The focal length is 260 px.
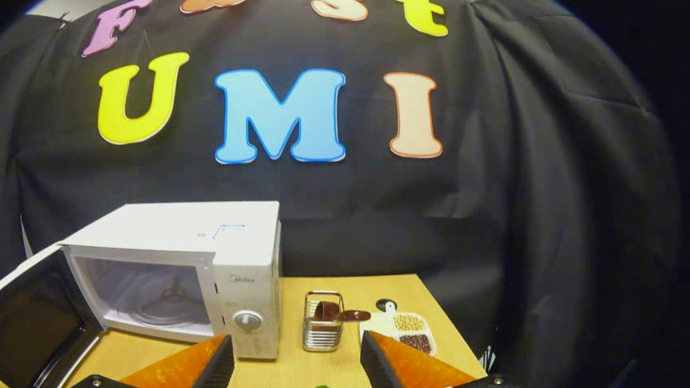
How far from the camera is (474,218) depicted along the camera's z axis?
2.508 ft

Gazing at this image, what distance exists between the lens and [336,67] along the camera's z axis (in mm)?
658

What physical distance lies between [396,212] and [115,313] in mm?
801

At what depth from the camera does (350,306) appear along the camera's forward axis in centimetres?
57.7

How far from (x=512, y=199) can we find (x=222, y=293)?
86.3 cm

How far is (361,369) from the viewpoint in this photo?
1.227ft

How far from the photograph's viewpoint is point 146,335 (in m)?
0.350

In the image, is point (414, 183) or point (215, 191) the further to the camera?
point (414, 183)

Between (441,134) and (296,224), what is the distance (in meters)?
0.539

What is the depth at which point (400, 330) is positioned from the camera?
1.546 ft

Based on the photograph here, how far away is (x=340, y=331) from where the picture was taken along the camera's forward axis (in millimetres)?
419

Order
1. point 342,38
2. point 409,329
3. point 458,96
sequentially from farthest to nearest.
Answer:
point 458,96 → point 342,38 → point 409,329

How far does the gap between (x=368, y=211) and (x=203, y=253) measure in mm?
492

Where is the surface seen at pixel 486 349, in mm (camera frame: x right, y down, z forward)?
(610, 642, 726)

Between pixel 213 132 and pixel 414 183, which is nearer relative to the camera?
pixel 213 132

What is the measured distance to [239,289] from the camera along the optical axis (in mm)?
312

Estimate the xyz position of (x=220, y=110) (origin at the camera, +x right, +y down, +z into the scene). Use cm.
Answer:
(-31.5, -26.8, 59.9)

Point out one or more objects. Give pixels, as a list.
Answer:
- table (333, 385)
- microwave (180, 268)
